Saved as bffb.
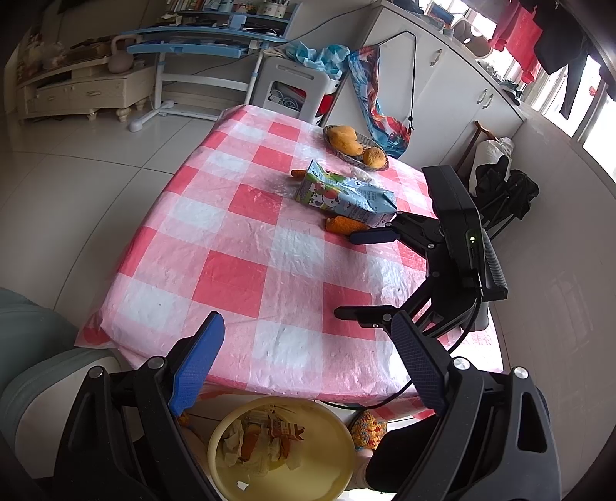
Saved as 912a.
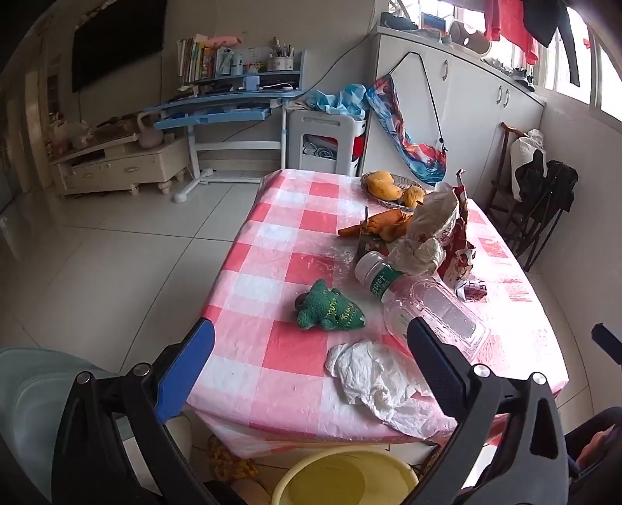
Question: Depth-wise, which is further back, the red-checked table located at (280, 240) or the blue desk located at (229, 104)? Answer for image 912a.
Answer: The blue desk.

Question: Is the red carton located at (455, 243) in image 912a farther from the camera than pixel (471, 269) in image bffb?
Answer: Yep.

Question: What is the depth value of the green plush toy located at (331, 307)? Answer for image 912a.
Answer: 9.0 inches.

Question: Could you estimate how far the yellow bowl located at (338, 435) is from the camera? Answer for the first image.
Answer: 11.5 inches.

